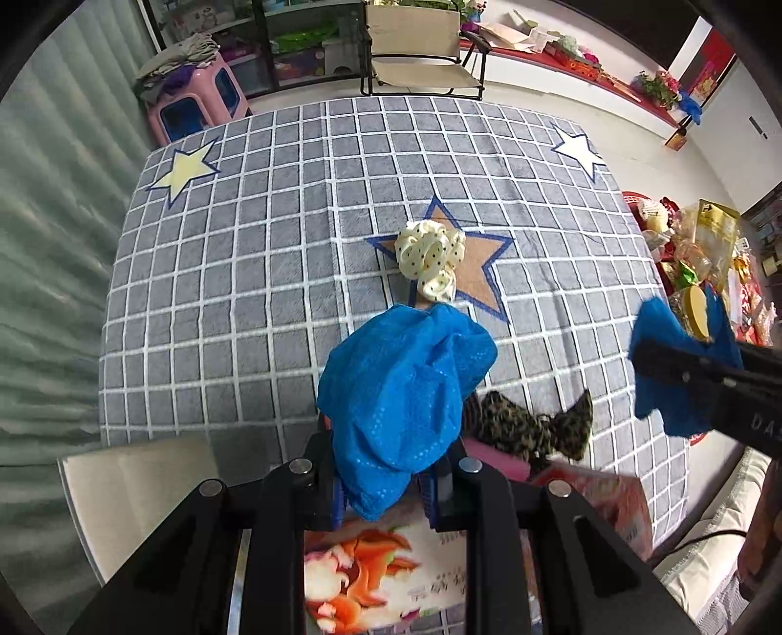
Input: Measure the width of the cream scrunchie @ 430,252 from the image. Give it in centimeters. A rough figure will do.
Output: around 6 centimeters
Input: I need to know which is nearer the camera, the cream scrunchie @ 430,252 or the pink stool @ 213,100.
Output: the cream scrunchie
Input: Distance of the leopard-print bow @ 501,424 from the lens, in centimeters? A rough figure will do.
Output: around 23 centimeters
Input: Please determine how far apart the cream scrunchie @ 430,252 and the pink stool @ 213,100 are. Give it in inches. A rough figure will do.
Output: around 44 inches
